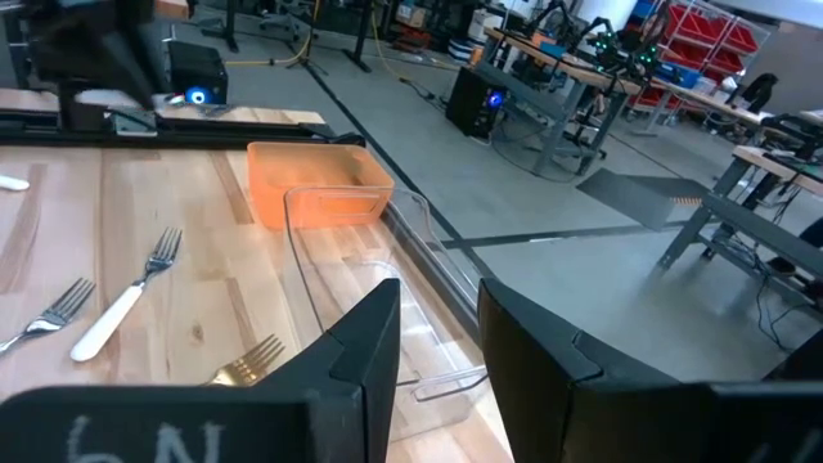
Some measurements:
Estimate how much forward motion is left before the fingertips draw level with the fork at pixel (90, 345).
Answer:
0.189 meters.
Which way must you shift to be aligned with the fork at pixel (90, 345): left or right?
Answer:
Left.
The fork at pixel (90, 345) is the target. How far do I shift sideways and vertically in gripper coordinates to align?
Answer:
0.273 meters to the left, 0.155 meters down.
